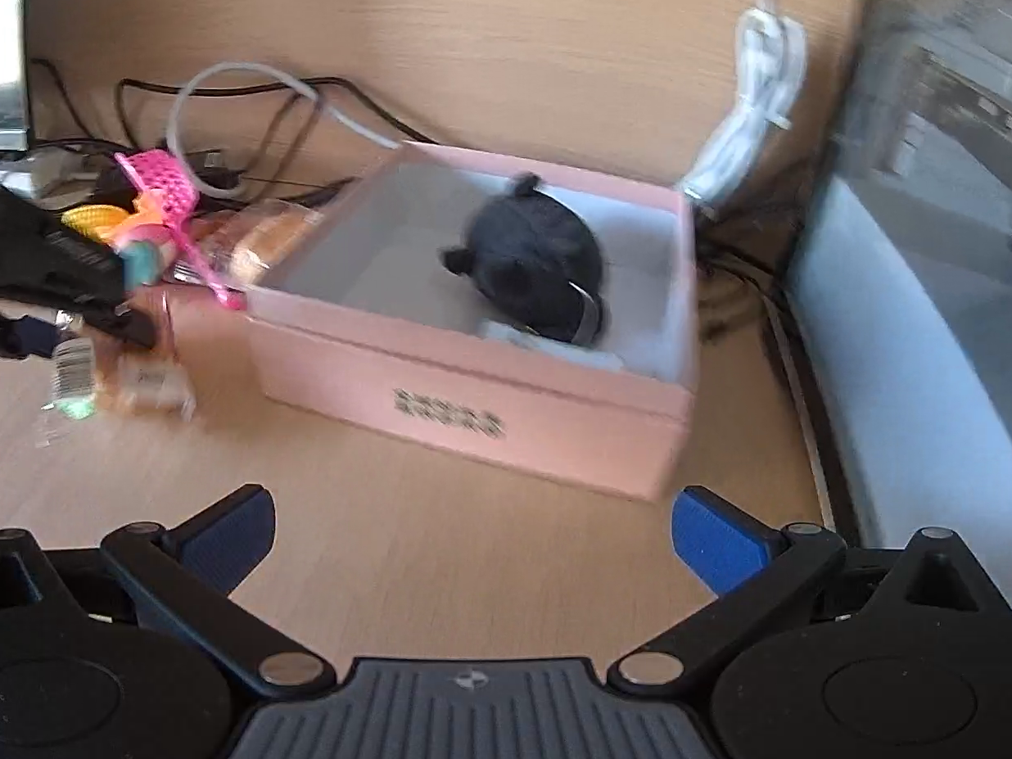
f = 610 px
**To grasp the plush @ (528,259), what opening width is needed in mm? Answer in JSON.**
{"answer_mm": 92}

**If I'm looking through this camera, how far away is the packet @ (135,382) in mm? Answer in JSON.**
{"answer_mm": 251}

**Between the plush @ (528,259) and the pink box @ (463,398), which is further from where the shot was taken? Answer in JSON.**
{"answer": "plush"}

